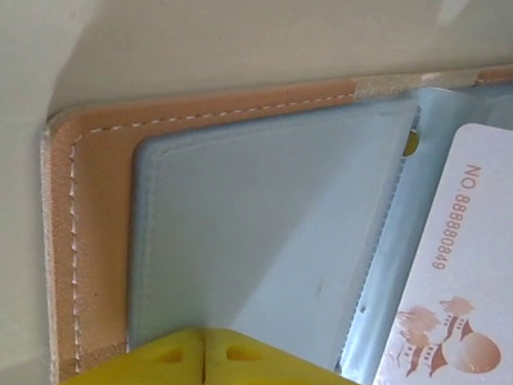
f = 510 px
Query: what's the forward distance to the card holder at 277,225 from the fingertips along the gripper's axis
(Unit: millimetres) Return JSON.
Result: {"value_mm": 8}
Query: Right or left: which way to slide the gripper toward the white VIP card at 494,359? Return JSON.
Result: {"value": "right"}
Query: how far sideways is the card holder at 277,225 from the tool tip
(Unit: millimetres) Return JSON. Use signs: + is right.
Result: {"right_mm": 13}
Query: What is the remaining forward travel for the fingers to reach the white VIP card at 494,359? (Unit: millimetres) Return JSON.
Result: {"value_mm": 9}
